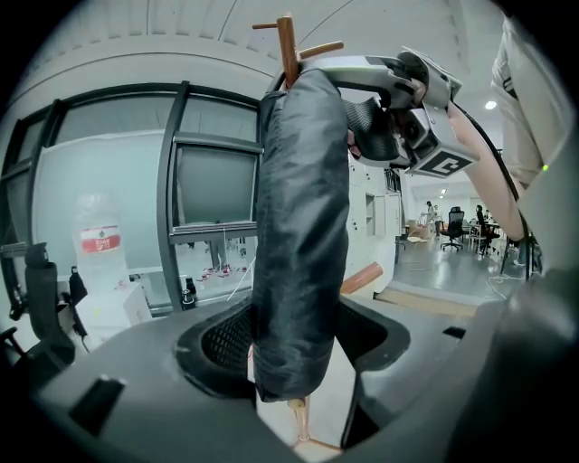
Between point (220, 294) and point (236, 260), the one that comes first in depth is point (220, 294).
Between point (216, 243) and point (375, 155), the one that comes first in depth is point (375, 155).
Between point (231, 178) and point (357, 191), the one that comes first in depth is point (357, 191).
Point (224, 118) appears at a camera distance of 3.9ft.
The vector from point (216, 243) to point (236, 260) has a length of 1.4ft.
Between point (357, 191) and point (231, 178), the distance is 4.0ft.
